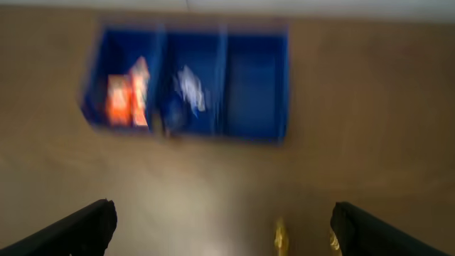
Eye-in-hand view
To bring the tool in line with the blue bin @ (x=237, y=62), nudge it right.
The camera is separated from the blue bin @ (x=237, y=62) by 42.7 cm.
